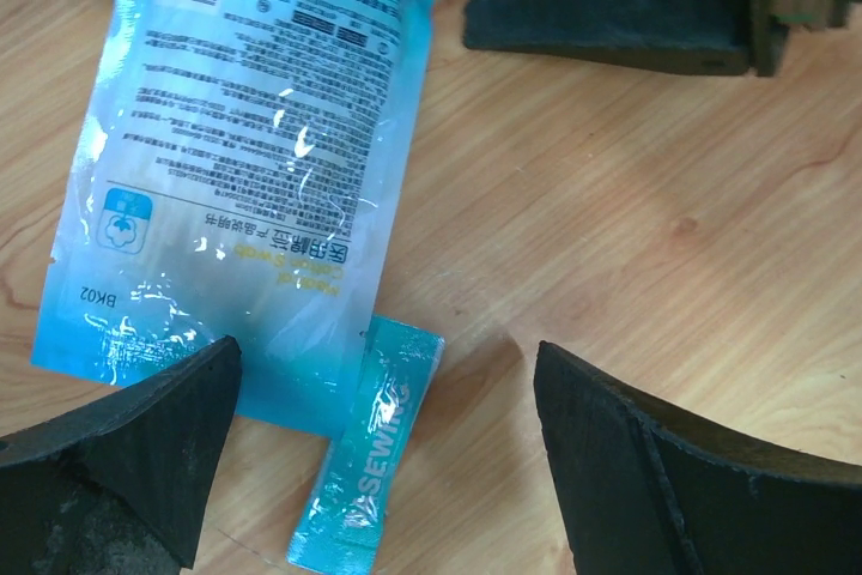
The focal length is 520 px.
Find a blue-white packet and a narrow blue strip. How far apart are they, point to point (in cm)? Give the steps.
Blue-white packet: pixel (223, 232), depth ≈ 14.5 cm
Narrow blue strip: pixel (340, 530), depth ≈ 15.0 cm
Gap in the image plane ≈ 9.1 cm
Depth gap = 15.0 − 14.5 = 0.5 cm
Straight-line distance = √(gap in the image plane² + depth gap²) = √(9.1² + 0.5²) = 9.1 cm
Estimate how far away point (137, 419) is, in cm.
8.8
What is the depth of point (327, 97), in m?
0.149
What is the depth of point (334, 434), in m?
0.151
